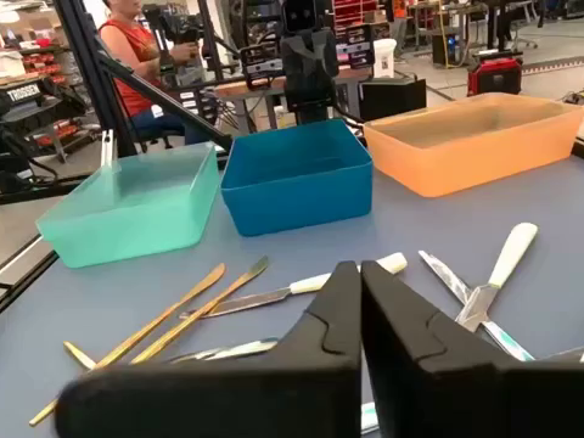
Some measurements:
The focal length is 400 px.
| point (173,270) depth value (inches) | 17.6 |
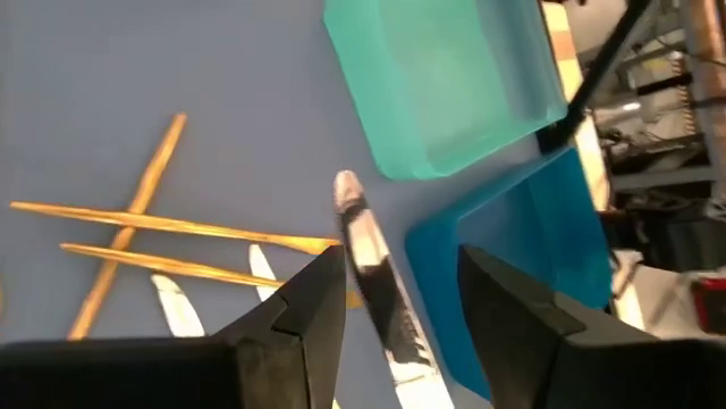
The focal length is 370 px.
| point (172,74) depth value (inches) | 9.9 |
